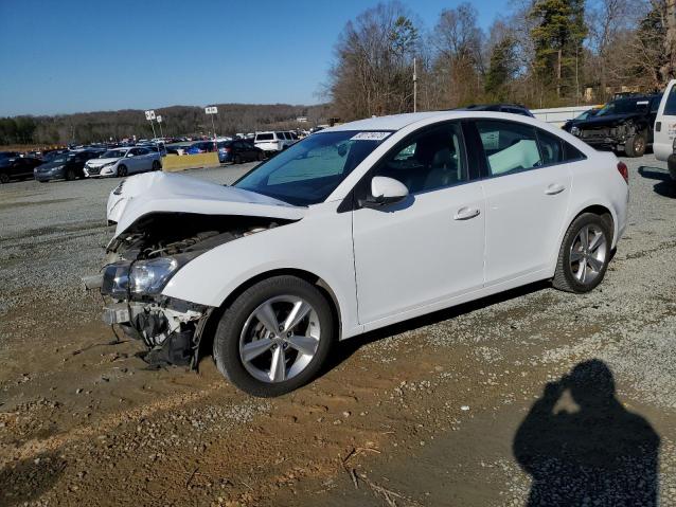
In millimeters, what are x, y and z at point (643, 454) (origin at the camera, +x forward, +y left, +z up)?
(2585, -1503, -989)

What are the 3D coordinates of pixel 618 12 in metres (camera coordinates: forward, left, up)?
(52.07, -27.78, 23.94)

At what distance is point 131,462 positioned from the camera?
278cm

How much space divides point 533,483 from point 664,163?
45.4 feet

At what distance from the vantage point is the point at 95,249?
317 inches

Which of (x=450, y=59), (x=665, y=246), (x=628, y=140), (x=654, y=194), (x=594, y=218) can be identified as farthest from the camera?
(x=450, y=59)

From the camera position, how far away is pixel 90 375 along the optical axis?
3796 millimetres

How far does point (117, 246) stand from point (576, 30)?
6411 centimetres

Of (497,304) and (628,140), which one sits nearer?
(497,304)

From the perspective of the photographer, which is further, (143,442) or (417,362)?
(417,362)

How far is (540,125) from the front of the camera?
4.56 metres

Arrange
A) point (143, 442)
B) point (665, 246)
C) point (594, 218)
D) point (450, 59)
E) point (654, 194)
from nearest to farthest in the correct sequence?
point (143, 442) < point (594, 218) < point (665, 246) < point (654, 194) < point (450, 59)

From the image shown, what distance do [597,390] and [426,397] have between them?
104 centimetres

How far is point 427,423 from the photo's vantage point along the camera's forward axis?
9.72ft

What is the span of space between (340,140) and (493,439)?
2.49 meters

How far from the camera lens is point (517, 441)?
2755 millimetres

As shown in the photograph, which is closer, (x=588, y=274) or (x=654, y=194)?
(x=588, y=274)

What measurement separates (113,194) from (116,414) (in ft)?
6.33

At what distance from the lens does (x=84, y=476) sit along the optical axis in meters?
2.68

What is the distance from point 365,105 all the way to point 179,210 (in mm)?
63422

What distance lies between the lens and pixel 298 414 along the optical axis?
124 inches

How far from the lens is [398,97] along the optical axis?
63823 mm

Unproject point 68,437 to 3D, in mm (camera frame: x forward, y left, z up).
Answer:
(3036, 1557, -1064)
